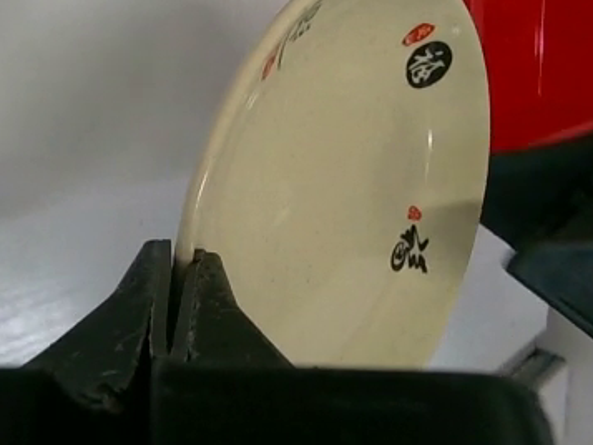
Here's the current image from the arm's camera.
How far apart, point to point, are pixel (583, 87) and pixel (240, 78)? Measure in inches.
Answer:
20.0
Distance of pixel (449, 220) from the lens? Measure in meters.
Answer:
0.249
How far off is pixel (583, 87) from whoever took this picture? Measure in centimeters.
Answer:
57.1
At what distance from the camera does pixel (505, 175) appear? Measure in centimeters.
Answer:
28.3
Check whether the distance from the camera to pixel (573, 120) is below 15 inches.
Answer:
No.
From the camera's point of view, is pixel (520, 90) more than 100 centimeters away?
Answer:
No.
